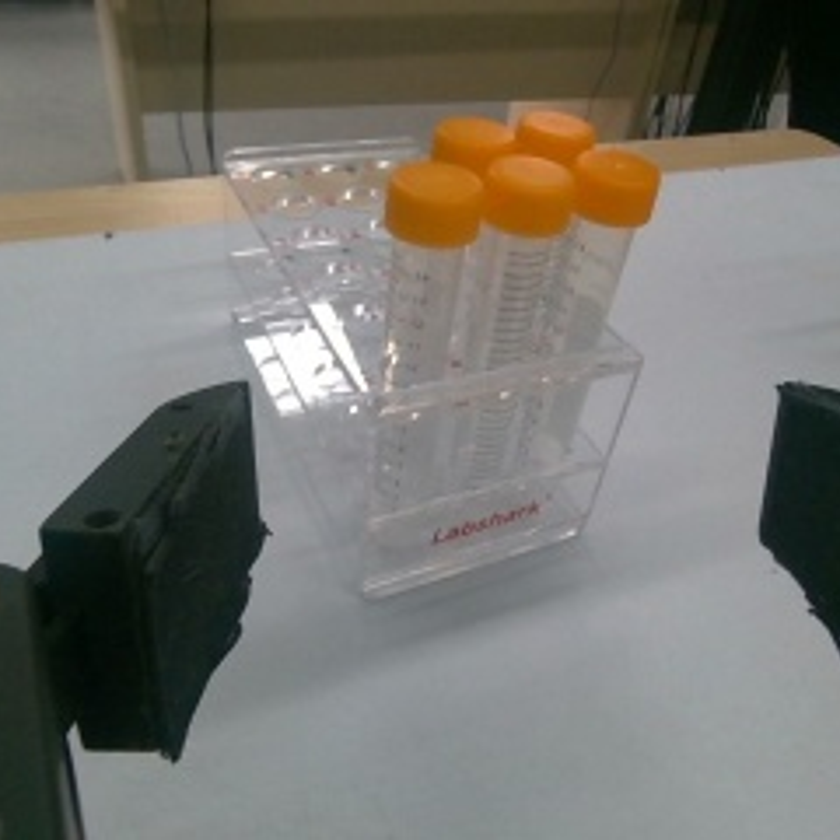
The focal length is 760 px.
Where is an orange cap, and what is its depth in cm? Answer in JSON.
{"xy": [432, 215], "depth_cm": 15.5}
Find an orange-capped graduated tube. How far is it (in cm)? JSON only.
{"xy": [474, 138], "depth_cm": 18.2}
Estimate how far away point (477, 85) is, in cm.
161.4
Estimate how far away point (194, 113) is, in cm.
144.1
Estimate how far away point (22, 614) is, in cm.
6.1
